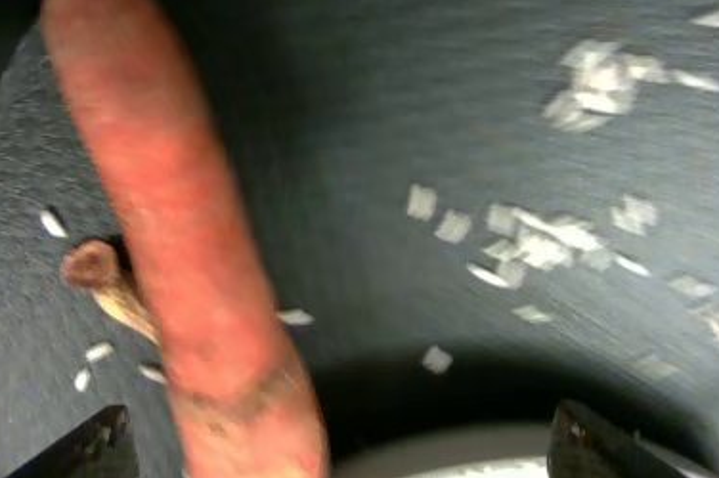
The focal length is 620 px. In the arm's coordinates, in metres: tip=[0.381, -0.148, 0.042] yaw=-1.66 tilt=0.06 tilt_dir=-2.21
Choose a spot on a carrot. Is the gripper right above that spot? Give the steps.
Carrot: pixel (241, 396)
Where the gripper would land: (333, 278)
Gap right in the picture ≈ -0.018 m
Gap up in the picture ≈ -0.012 m
Picture right, in the arm's axes = (cos(yaw), sin(yaw)) = (cos(-1.66), sin(-1.66)) = (-0.089, -0.996)
Picture up, in the arm's axes = (-sin(yaw), cos(yaw)) = (0.996, -0.089)
Move = gap right · picture right + gap up · picture up = -0.018 · (-0.089, -0.996) + (-0.012) · (0.996, -0.089) = (-0.010, 0.019) m
Target = tip + move = (0.381, -0.148) + (-0.010, 0.019) = (0.371, -0.129) m
Distance to move = √((-0.010)² + 0.019²) = 0.021 m
Lined up (within 0.02 m)? 0.021 ≥ 0.02, so no
